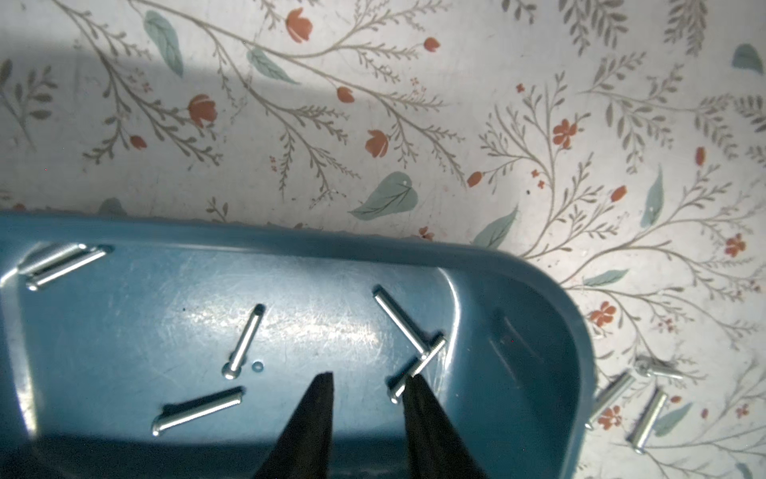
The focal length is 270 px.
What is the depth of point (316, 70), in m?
0.120
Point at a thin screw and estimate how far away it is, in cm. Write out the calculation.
Position in the image: (229, 371)
Opposite edges: (227, 378), (264, 306)
Span in pixels = √((264 − 227)² + (378 − 306)²) = 81 px
Real span ≈ 4.1 cm
Depth = focal length × real span / span in pixels = 270 × 4.1 / 81 = 13.7 cm
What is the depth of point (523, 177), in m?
0.143
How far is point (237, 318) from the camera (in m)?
0.135
